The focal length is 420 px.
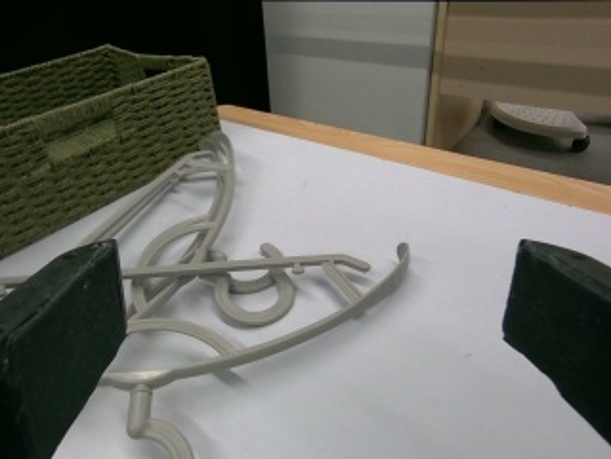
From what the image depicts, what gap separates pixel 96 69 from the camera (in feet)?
2.140

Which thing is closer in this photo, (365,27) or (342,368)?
(342,368)

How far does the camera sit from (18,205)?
1.294 ft

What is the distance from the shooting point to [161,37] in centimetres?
125.3

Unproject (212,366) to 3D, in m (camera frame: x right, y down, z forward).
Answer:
(-0.062, 0.091, 0.273)

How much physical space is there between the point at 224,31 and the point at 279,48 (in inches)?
13.21

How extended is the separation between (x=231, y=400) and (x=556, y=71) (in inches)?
54.94

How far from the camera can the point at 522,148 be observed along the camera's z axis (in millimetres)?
1758

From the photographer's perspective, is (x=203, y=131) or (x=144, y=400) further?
(x=203, y=131)

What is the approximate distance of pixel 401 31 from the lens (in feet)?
4.685

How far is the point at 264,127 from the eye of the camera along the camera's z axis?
64.9cm

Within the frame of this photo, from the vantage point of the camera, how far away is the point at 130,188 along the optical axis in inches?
19.21

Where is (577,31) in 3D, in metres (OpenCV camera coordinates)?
(0.747, -0.545, 1.190)

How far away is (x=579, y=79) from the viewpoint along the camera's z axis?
1244 mm

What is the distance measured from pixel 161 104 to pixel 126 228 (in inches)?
6.43

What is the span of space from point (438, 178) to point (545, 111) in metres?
1.611

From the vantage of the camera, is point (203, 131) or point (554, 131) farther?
point (554, 131)

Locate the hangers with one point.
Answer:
(254, 278)
